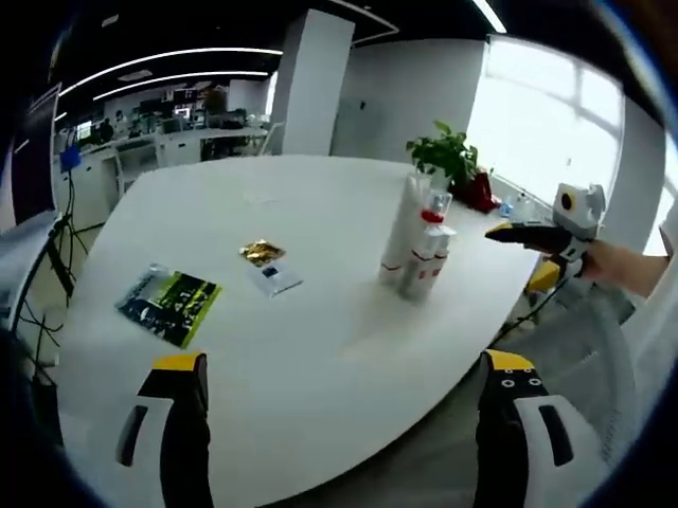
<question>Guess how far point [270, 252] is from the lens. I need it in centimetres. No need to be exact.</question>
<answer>39 centimetres</answer>
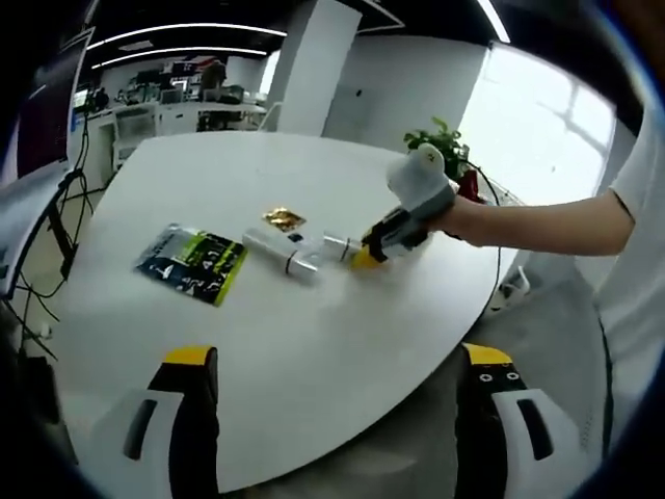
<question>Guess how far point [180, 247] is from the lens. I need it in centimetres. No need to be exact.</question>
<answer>27 centimetres</answer>
